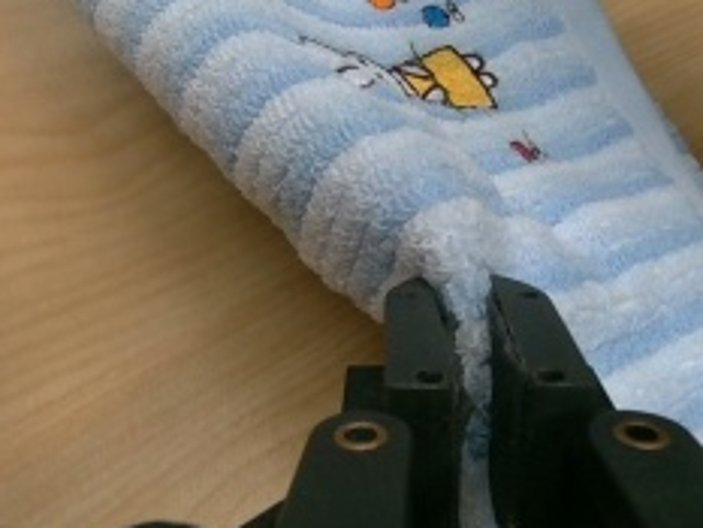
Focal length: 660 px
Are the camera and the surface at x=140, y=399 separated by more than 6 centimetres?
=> yep
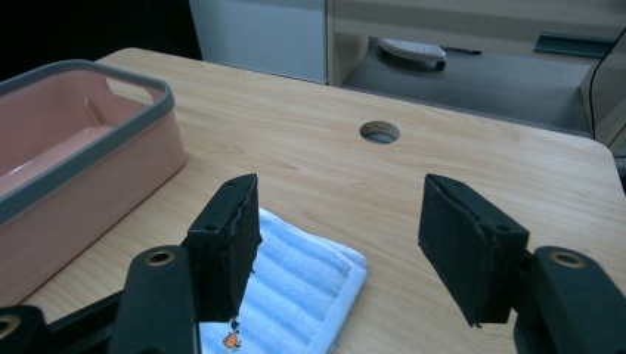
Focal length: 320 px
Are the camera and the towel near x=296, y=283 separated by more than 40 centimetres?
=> nope
